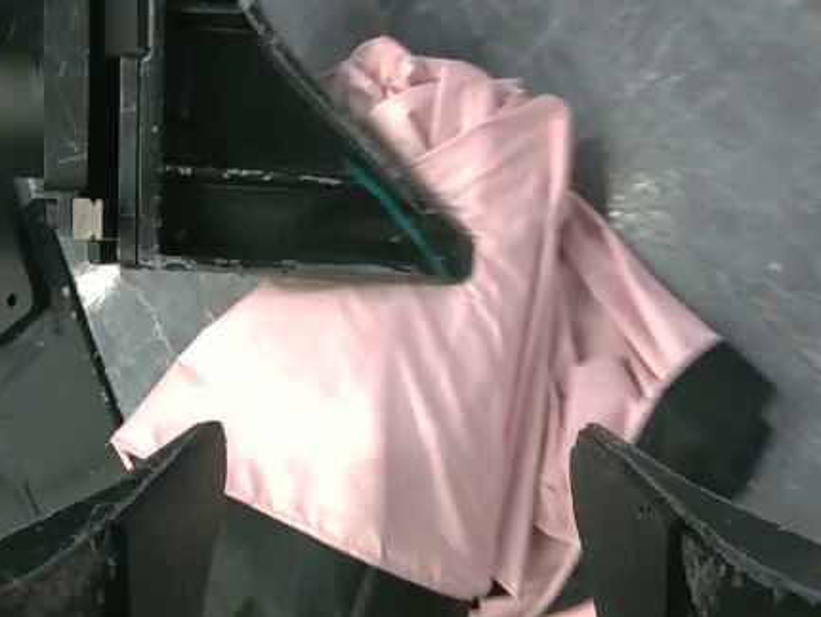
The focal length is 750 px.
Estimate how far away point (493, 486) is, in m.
0.201
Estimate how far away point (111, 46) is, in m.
0.170
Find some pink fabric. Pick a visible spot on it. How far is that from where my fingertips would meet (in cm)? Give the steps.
Where the fingertips would meet: pixel (396, 442), depth: about 14.9 cm
Pink fabric: pixel (403, 419), depth: about 19.2 cm
Forward = object depth - fingertip depth = 19.2 - 14.9 = 4.3 cm
Right of the fingertips: about 0.1 cm
Down from the fingertips: about -0.1 cm
Straight-line distance = sqrt(forward^2 + right^2 + down^2) = sqrt(4.3^2 + 0.1^2 + (-0.1)^2) = 4.3 cm
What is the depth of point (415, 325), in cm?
19.8
